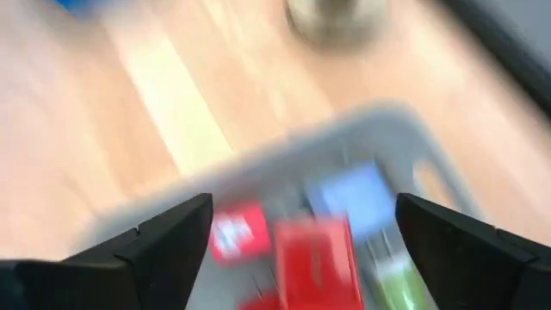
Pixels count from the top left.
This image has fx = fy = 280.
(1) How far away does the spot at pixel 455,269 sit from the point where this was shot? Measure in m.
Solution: 0.075 m
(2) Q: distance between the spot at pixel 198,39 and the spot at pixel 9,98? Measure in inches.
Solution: 6.5 in
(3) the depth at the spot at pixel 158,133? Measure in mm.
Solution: 229 mm
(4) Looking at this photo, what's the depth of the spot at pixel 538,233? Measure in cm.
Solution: 21.7 cm
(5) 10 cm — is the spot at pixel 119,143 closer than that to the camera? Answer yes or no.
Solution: no
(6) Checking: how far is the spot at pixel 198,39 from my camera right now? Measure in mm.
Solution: 255 mm
